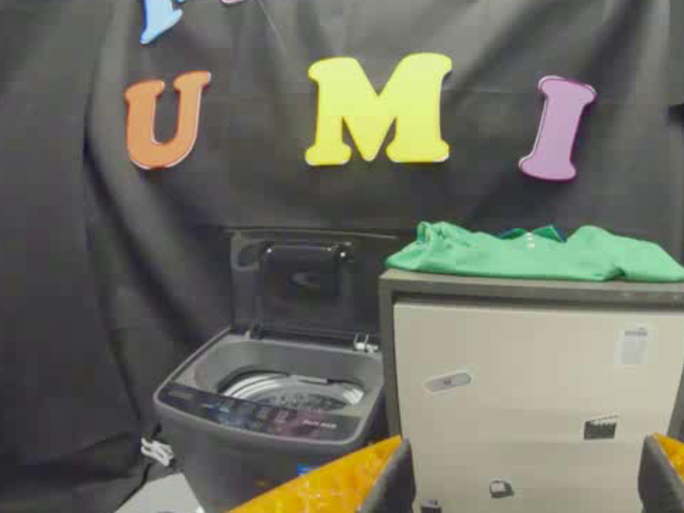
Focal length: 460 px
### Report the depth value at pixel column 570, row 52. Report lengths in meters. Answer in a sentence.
That's 0.950 m.

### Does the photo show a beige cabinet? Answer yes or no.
yes

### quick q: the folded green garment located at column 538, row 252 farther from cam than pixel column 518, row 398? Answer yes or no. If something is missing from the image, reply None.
yes

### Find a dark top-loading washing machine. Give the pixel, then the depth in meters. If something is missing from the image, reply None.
column 263, row 417, 0.683 m

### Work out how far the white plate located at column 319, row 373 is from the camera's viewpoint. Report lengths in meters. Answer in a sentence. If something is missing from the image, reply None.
None

